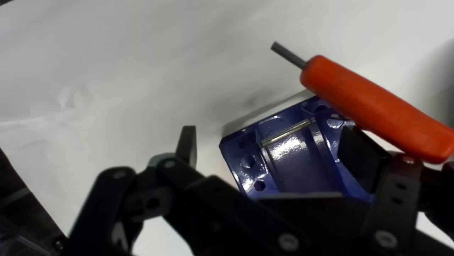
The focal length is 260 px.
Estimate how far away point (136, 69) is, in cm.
27.4
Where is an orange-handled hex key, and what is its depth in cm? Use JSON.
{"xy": [380, 112], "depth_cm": 12.3}
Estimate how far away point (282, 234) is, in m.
0.070
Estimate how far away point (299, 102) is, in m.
0.248
